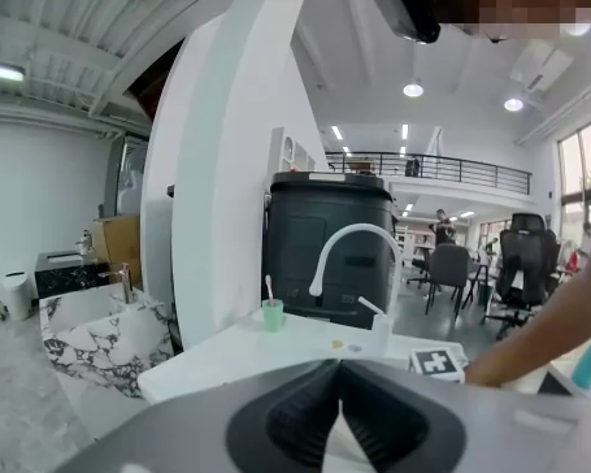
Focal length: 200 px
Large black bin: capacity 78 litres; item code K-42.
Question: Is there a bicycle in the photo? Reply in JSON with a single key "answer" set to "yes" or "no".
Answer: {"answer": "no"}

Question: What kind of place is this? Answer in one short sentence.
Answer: It is a bright, open indoor workspace with a high ceiling and an upper level with a railing.

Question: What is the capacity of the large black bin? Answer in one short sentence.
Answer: The large black bin has a capacity of 78 litres.

Question: Camera-to-green cup at 272,316 range in centimetres? A rough figure will do.
Answer: 59 centimetres

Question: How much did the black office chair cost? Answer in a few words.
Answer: Can't tell from the photo.

